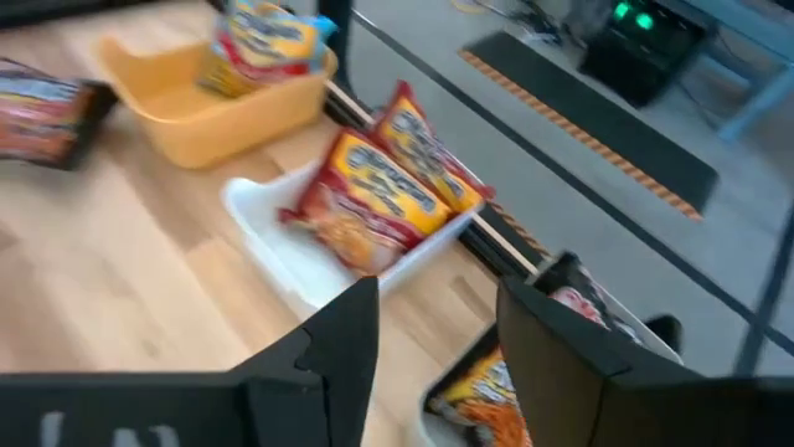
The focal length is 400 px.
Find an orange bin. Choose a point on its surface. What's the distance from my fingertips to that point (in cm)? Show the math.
Where the fingertips would meet: pixel (440, 295), depth ≈ 10.9 cm
Orange bin: pixel (202, 126), depth ≈ 36.4 cm
Ahead = object depth − fingertip depth = 36.4 − 10.9 = 25.5 cm
Right of the fingertips ≈ -19.1 cm
Down from the fingertips ≈ -11.0 cm
Distance = √(ahead² + right² + down²) = √(25.5² + (-19.1)² + (-11.0)²) = 33.7 cm
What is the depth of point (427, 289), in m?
0.393
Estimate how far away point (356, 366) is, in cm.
7.9
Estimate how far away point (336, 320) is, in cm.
7.7
